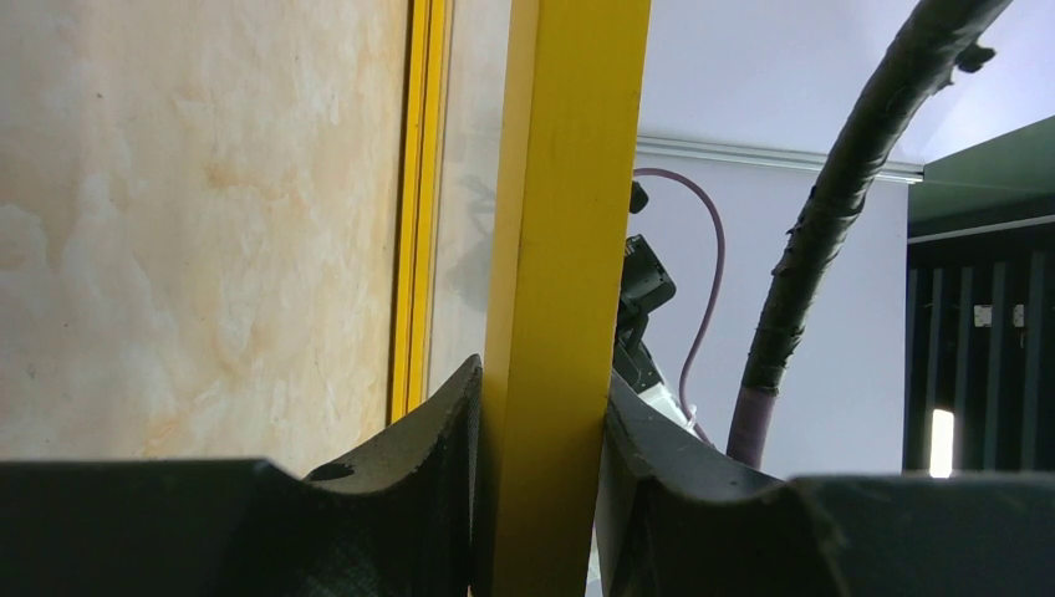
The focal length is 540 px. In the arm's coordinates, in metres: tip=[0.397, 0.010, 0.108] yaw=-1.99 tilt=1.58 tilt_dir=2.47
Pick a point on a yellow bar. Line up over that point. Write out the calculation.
Yellow bar: pixel (576, 40)
Going straight down, the gripper lands at: (191, 361)
Error right in the image ~ 0.084 m
Error up in the image ~ -0.028 m (as if seen from straight overhead; perspective puts the point's pixel above the landing spot)
Image right, in the arm's axes = (cos(yaw), sin(yaw)) = (cos(-1.99), sin(-1.99)) = (-0.407, -0.913)
Image up, in the arm's axes = (-sin(yaw), cos(yaw)) = (0.913, -0.407)
Move = error right * image right + error up * image up = 0.084 * (-0.407, -0.913) + (-0.028) * (0.913, -0.407) = (-0.060, -0.065) m
Goal = tip + move = (0.397, 0.010) + (-0.060, -0.065) = (0.337, -0.055) m
Distance to move = sqrt((-0.060)**2 + (-0.065)**2) = 0.088 m
Lined up to begin with (within 0.02 m)? 0.088 >= 0.02, so no
